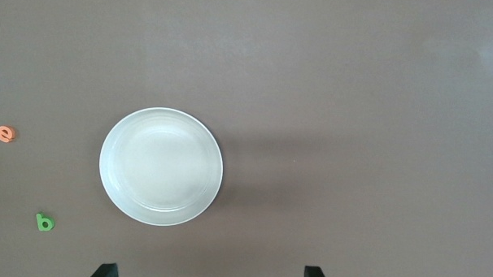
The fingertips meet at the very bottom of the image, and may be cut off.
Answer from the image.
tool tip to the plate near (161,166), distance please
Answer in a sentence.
The straight-line distance between the gripper tips and the plate is 38.6 cm.

